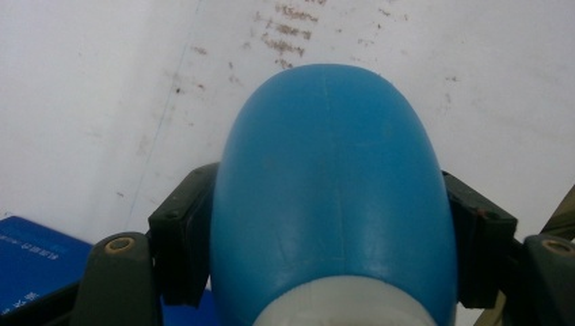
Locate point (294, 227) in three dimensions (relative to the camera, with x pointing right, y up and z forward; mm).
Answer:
(2, -14, 65)

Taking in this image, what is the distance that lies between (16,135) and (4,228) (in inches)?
2.78

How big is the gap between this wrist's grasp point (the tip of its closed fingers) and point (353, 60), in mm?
124

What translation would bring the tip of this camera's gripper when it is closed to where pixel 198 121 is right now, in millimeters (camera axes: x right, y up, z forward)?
(-74, 38, 100)

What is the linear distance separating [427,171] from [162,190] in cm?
20.0

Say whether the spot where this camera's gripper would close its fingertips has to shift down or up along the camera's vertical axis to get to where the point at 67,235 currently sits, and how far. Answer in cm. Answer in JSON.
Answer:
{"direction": "down", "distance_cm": 5.1}

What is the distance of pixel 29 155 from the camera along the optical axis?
22.3 centimetres

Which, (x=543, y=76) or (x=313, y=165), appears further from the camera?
(x=543, y=76)

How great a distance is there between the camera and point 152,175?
22.3 cm

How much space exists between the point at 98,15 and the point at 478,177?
296mm

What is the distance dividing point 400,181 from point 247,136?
0.042 meters

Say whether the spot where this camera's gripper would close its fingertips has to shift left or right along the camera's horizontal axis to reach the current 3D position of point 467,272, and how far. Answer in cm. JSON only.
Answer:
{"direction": "right", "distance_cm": 3.9}

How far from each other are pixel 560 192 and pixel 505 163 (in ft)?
0.161

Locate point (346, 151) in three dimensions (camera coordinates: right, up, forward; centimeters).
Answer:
(1.5, 0.3, 7.3)

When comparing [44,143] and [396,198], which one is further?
[44,143]

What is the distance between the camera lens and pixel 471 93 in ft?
0.674

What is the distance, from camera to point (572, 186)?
0.219 m

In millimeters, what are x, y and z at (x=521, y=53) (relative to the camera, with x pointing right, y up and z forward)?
(159, 75, 199)

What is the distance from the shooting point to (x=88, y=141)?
0.219 meters

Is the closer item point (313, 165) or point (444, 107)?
point (313, 165)

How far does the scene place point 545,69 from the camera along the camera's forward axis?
0.200m

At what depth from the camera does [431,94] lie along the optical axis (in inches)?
8.13

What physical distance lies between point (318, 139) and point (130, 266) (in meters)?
0.052

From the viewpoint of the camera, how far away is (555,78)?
0.201m

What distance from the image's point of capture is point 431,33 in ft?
0.648
